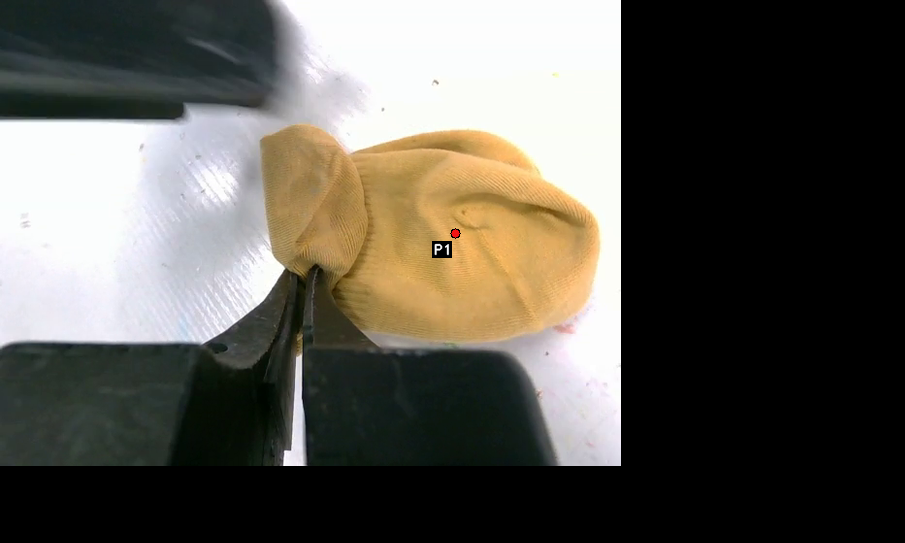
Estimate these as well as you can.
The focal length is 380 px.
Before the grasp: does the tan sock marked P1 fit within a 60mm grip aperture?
no
